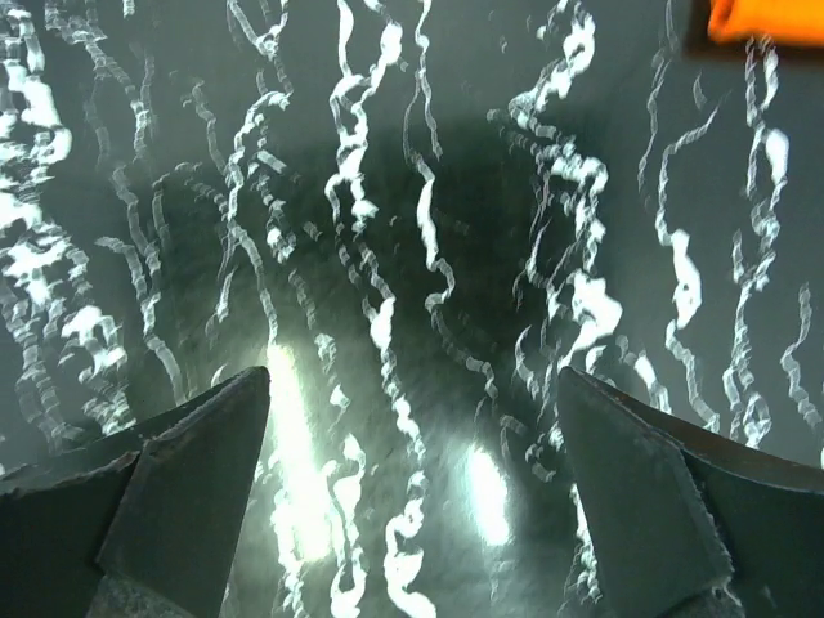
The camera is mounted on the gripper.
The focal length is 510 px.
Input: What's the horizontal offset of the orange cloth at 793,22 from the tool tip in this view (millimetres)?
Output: right by 190 millimetres
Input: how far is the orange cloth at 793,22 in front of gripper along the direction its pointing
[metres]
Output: 0.190 metres
